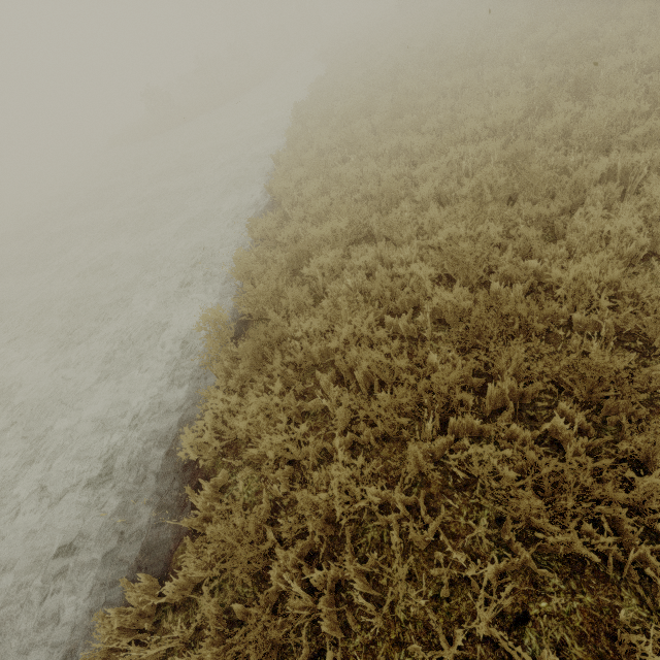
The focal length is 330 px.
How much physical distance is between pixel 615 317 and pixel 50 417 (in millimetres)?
8460

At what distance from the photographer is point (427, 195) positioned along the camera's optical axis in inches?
230

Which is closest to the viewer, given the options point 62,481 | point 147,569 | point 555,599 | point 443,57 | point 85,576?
point 555,599

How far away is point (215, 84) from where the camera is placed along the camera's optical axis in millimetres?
31188

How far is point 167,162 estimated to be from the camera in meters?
18.1

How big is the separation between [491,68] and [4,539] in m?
15.2

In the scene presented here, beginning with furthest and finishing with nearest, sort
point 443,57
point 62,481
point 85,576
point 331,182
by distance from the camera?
point 443,57 > point 331,182 > point 62,481 > point 85,576

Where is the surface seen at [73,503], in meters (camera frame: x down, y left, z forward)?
(2.32, 3.42, 4.40)

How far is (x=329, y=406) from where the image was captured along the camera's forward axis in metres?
3.84

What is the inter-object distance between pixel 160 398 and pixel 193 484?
190 cm

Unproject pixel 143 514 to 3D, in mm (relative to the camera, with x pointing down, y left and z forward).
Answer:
(2176, 2200, 3900)

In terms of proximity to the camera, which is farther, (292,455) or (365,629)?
(292,455)

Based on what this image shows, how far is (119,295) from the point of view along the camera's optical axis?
842cm

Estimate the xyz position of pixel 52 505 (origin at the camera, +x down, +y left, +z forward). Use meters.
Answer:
(2.39, 3.78, 4.49)

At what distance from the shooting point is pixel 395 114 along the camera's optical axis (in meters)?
9.48

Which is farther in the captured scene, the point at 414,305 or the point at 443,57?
the point at 443,57

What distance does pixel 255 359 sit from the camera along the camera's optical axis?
15.5 ft

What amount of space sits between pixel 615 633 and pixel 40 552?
5771 millimetres

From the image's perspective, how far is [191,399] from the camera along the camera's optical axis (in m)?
4.91

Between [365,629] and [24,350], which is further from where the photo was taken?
[24,350]

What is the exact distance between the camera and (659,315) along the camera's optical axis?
309cm
